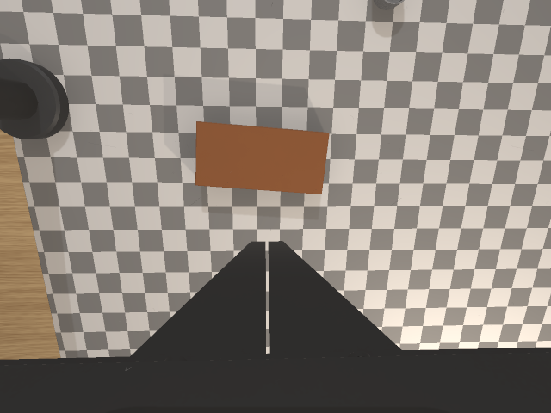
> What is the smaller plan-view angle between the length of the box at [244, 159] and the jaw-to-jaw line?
5°.
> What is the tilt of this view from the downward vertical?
16°.
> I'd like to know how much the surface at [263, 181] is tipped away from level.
0°.
